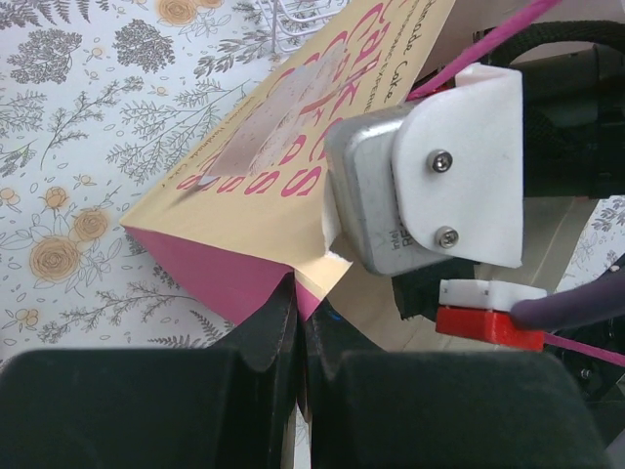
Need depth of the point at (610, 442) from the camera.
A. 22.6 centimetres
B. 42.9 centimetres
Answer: B.
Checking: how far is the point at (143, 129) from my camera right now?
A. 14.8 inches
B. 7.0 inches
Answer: A.
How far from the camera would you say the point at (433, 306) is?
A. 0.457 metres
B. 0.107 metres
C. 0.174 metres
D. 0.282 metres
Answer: B.
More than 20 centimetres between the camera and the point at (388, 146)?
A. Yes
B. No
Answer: B.
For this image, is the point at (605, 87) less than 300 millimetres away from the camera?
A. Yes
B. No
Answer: A.
